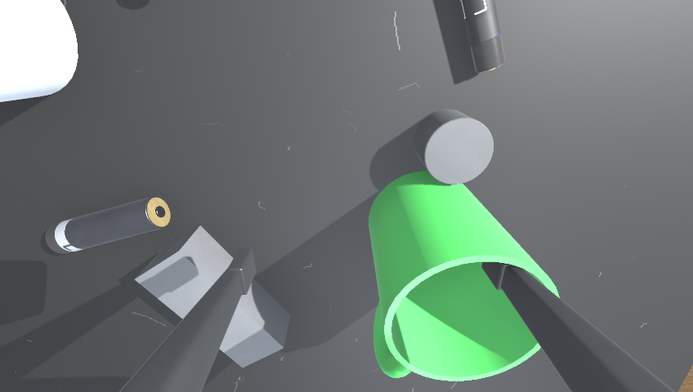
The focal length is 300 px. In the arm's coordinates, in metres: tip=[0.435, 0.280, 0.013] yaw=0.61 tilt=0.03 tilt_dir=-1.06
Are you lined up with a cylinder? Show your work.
Cylinder: at (453, 146)
Spot straight below the gripper: (360, 191)
Offset right in the picture ≈ 0.045 m
Offset up in the picture ≈ 0.037 m
Picture right, in the arm's axes = (cos(yaw), sin(yaw)) = (cos(0.61), sin(0.61)) = (0.820, 0.573)
Picture up, in the arm's axes = (-sin(yaw), cos(yaw)) = (-0.573, 0.820)
Move = offset right * picture right + offset up * picture up = 0.045 * (0.820, 0.573) + 0.037 * (-0.573, 0.820) = (0.016, 0.056) m
Goal = tip + move = (0.435, 0.280) + (0.016, 0.056) = (0.451, 0.336) m
Length of the move = sqrt(0.016^2 + 0.056^2) = 0.058 m
Lined up (within 0.02 m)? 0.058 >= 0.02, so no
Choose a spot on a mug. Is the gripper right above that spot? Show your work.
Mug: at (453, 301)
Spot straight below the gripper: (360, 191)
Offset right in the picture ≈ 0.053 m
Offset up in the picture ≈ -0.053 m
Picture right, in the arm's axes = (cos(yaw), sin(yaw)) = (cos(0.61), sin(0.61)) = (0.820, 0.573)
Picture up, in the arm's axes = (-sin(yaw), cos(yaw)) = (-0.573, 0.820)
Move = offset right * picture right + offset up * picture up = 0.053 * (0.820, 0.573) + (-0.053) * (-0.573, 0.820) = (0.074, -0.013) m
Goal = tip + move = (0.435, 0.280) + (0.074, -0.013) = (0.509, 0.267) m
Length of the move = sqrt(0.074^2 + (-0.013)^2) = 0.075 m
Lined up (within 0.02 m)? 0.075 >= 0.02, so no
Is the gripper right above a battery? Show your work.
Battery: at (484, 33)
Spot straight below the gripper: (360, 191)
Offset right in the picture ≈ 0.058 m
Offset up in the picture ≈ 0.089 m
Picture right, in the arm's axes = (cos(yaw), sin(yaw)) = (cos(0.61), sin(0.61)) = (0.820, 0.573)
Picture up, in the arm's axes = (-sin(yaw), cos(yaw)) = (-0.573, 0.820)
Move = offset right * picture right + offset up * picture up = 0.058 * (0.820, 0.573) + 0.089 * (-0.573, 0.820) = (-0.003, 0.106) m
Goal = tip + move = (0.435, 0.280) + (-0.003, 0.106) = (0.432, 0.386) m
Length of the move = sqrt((-0.003)^2 + 0.106^2) = 0.106 m
Lined up (within 0.02 m)? 0.106 >= 0.02, so no
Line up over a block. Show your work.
Block: at (194, 278)
Spot straight below the gripper: (360, 191)
Offset right in the picture ≈ -0.105 m
Offset up in the picture ≈ -0.044 m
Picture right, in the arm's axes = (cos(yaw), sin(yaw)) = (cos(0.61), sin(0.61)) = (0.820, 0.573)
Picture up, in the arm's axes = (-sin(yaw), cos(yaw)) = (-0.573, 0.820)
Move = offset right * picture right + offset up * picture up = -0.105 * (0.820, 0.573) + (-0.044) * (-0.573, 0.820) = (-0.061, -0.096) m
Goal = tip + move = (0.435, 0.280) + (-0.061, -0.096) = (0.374, 0.184) m
Length of the move = sqrt((-0.061)^2 + (-0.096)^2) = 0.114 m
Lined up to begin with (within 0.02 m)? 0.114 >= 0.02, so no
